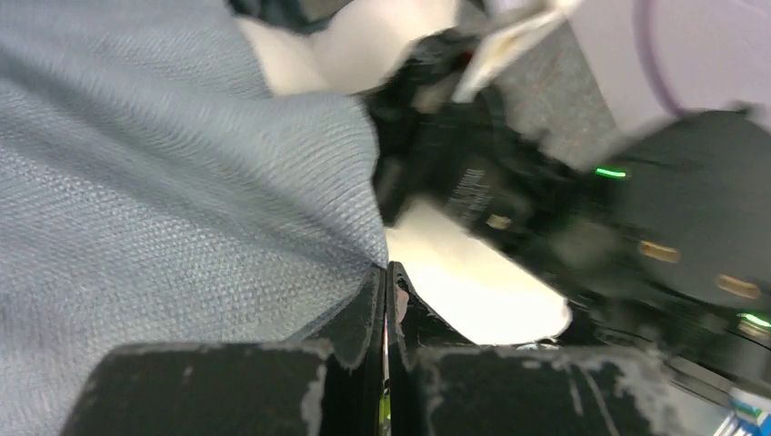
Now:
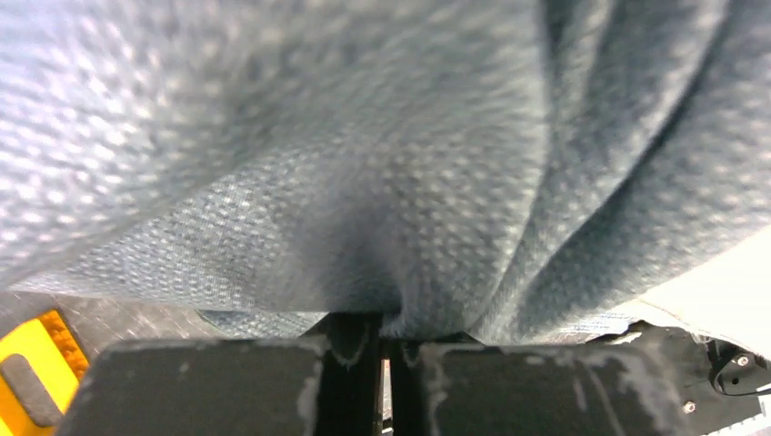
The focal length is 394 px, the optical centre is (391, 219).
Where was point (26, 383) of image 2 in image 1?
out of view
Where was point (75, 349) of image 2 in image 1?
out of view
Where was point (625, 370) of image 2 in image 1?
on the gripper
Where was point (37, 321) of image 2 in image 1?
out of view
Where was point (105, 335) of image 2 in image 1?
out of view
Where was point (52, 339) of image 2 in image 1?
out of view
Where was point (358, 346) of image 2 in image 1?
on the gripper
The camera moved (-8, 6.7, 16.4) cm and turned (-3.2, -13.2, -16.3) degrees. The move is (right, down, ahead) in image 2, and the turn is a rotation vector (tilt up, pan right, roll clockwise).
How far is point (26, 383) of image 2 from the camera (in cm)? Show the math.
In image 1: out of view, so can't triangulate
Estimated depth ~ 26.2 cm
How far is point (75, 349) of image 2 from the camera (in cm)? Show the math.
In image 1: out of view, so can't triangulate
Estimated depth ~ 26.1 cm
